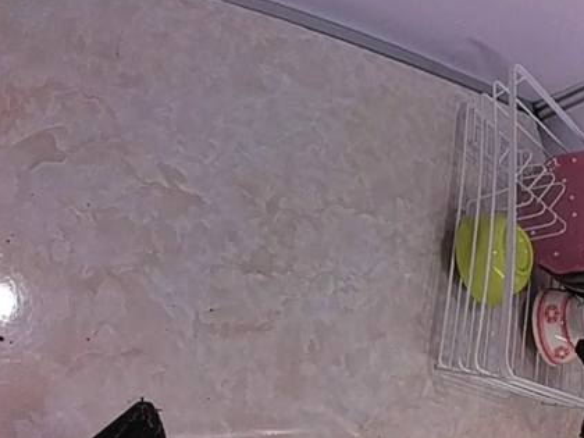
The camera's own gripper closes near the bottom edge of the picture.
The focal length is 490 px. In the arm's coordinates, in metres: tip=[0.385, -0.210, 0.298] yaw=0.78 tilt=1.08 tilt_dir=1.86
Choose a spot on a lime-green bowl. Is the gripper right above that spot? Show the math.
Lime-green bowl: at (487, 255)
Where the gripper would land: (101, 394)
Gap right in the picture ≈ 0.360 m
Gap up in the picture ≈ 0.156 m
Picture right, in the arm's axes = (cos(yaw), sin(yaw)) = (cos(0.78), sin(0.78)) = (0.711, 0.703)
Picture up, in the arm's axes = (-sin(yaw), cos(yaw)) = (-0.703, 0.711)
Move = gap right × picture right + gap up × picture up = 0.360 × (0.711, 0.703) + 0.156 × (-0.703, 0.711) = (0.146, 0.364) m
Goal = tip + move = (0.385, -0.210) + (0.146, 0.364) = (0.531, 0.154) m
Distance to move = √(0.146² + 0.364²) = 0.392 m
Lined up (within 0.02 m)? 0.392 ≥ 0.02, so no
